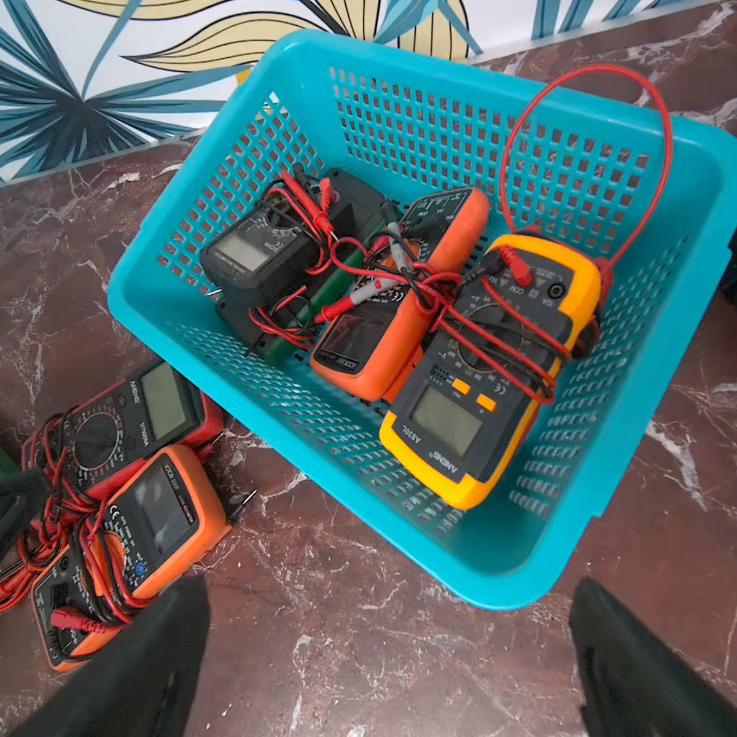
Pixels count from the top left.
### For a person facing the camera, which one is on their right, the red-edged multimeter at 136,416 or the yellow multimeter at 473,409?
The red-edged multimeter.

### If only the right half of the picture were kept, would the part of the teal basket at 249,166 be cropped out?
Yes.

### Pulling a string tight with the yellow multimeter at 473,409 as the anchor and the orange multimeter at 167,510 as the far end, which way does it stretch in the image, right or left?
Left.

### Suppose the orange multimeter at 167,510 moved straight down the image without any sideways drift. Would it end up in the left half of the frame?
Yes.

